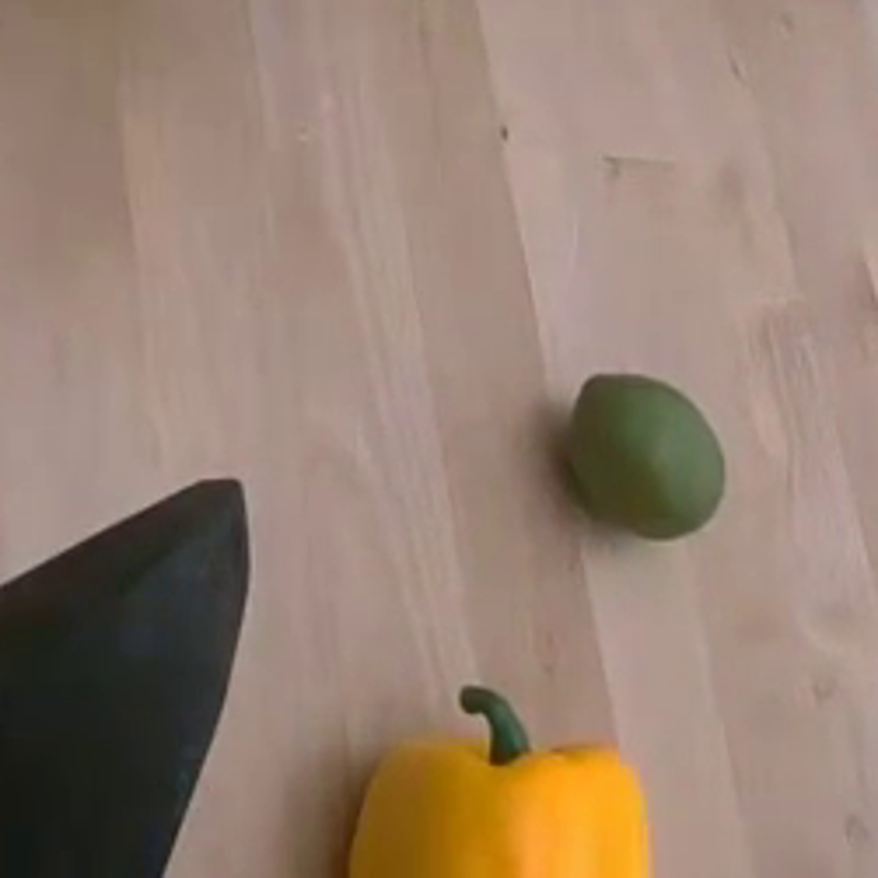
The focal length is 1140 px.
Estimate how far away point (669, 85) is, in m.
0.486
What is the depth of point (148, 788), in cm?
8.5
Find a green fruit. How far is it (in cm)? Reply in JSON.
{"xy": [641, 439], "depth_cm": 37.2}
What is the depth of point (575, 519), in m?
0.396
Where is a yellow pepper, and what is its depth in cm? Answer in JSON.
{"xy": [501, 827], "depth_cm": 27.7}
